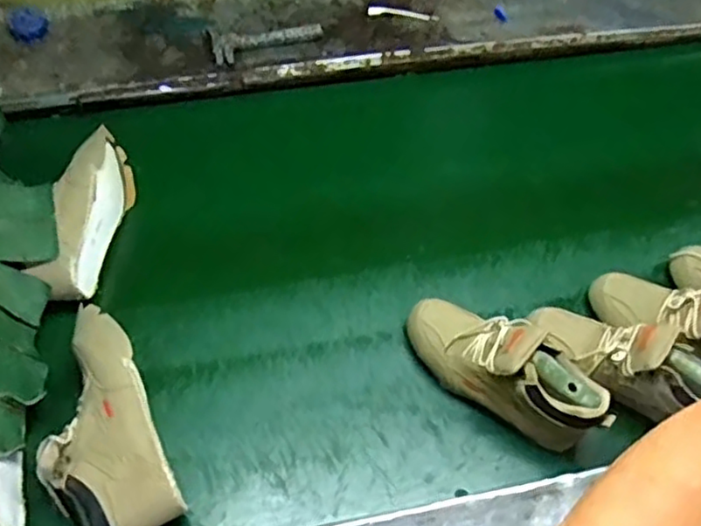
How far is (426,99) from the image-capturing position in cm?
122.3

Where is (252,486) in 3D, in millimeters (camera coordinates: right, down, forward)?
(-123, 280, 840)

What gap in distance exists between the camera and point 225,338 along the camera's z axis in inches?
36.91

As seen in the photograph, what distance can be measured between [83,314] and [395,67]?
70.1cm

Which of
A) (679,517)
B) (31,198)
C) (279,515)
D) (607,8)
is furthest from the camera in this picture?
(607,8)

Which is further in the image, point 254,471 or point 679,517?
point 254,471

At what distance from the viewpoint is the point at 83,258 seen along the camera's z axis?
937 mm

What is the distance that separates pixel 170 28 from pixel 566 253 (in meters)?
0.845

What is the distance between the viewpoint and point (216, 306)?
985 millimetres

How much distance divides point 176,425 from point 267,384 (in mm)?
131

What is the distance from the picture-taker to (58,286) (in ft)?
2.999

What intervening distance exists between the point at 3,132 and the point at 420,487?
88.8 centimetres

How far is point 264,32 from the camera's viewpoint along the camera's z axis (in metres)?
1.214

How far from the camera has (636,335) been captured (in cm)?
86.9

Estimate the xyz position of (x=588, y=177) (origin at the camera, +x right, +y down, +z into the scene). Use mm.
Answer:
(431, -154, 1212)

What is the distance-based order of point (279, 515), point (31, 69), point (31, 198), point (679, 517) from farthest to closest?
point (31, 69)
point (31, 198)
point (279, 515)
point (679, 517)

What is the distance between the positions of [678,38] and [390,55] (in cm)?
59.4

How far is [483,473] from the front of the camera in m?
0.867

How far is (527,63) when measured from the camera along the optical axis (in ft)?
4.135

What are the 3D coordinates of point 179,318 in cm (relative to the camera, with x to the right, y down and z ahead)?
(-24.4, 7.9, 95.8)

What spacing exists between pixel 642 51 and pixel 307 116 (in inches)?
27.08

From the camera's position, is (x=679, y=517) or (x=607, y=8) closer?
(x=679, y=517)

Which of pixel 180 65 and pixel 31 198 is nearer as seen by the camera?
pixel 31 198
